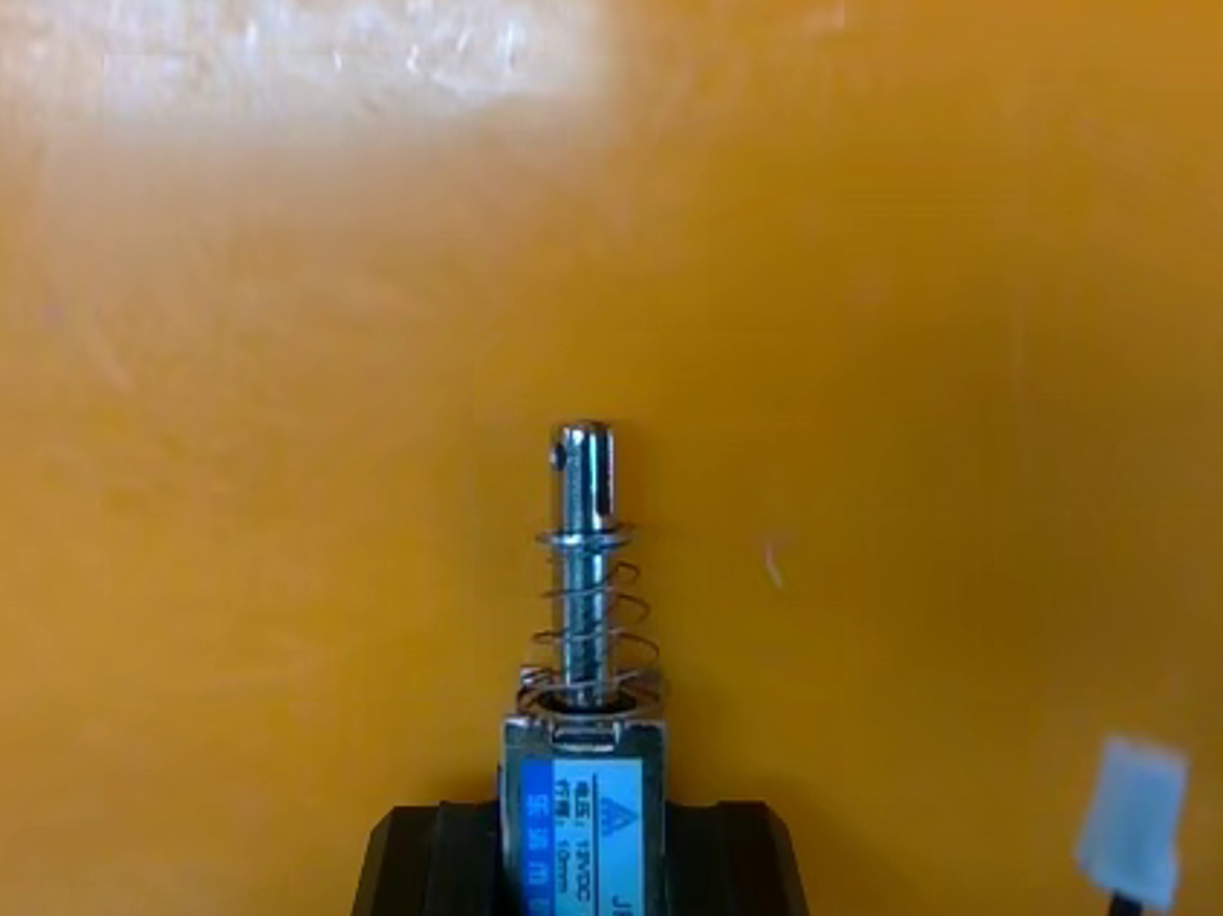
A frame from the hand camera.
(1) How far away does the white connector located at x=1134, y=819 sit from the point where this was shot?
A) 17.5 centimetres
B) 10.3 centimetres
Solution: B)
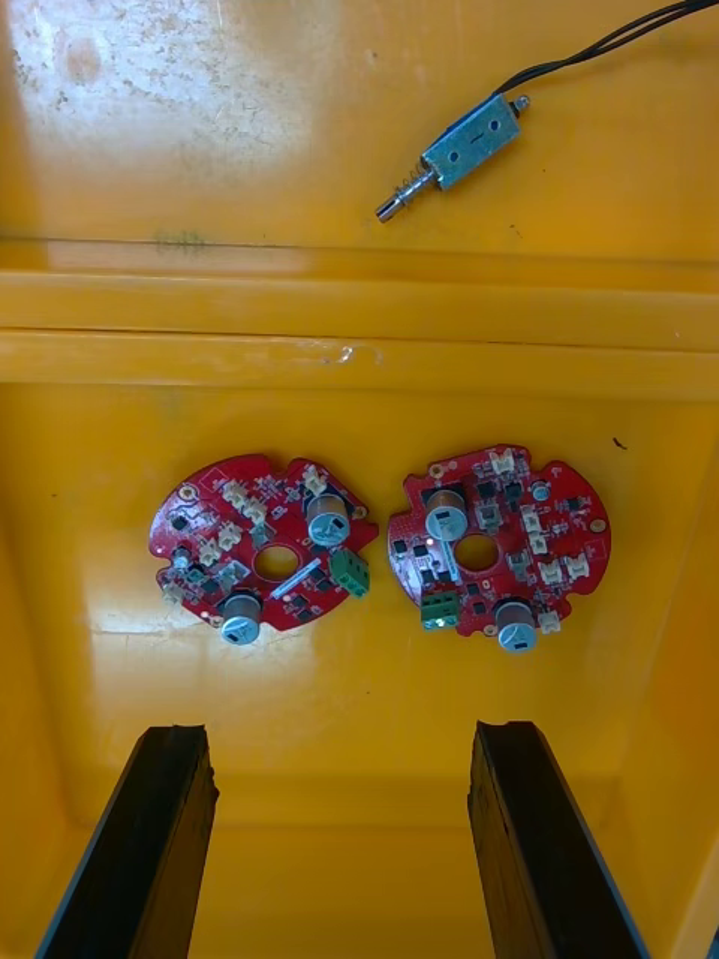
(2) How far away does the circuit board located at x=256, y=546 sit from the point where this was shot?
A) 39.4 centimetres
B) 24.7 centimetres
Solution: B)
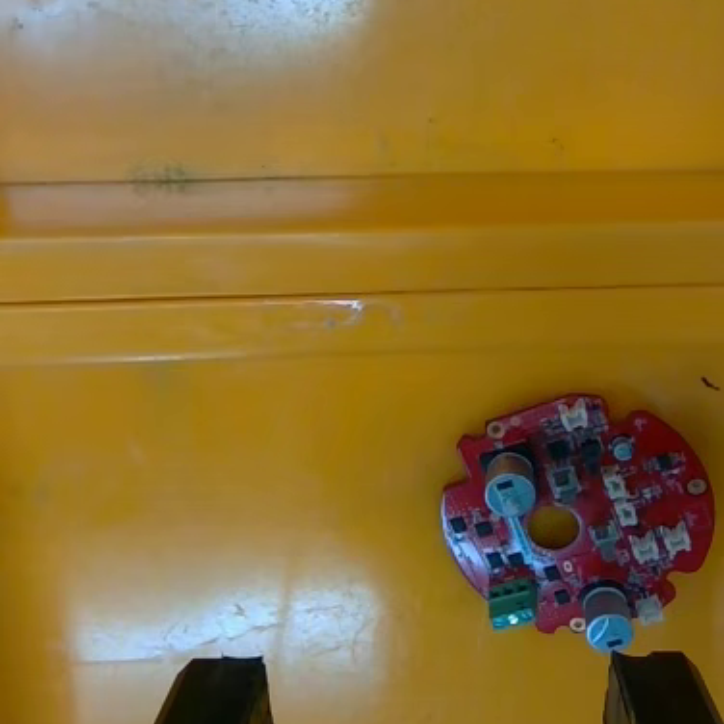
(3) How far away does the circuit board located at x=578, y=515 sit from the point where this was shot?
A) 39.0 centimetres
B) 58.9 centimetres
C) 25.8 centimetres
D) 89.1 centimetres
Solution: C)
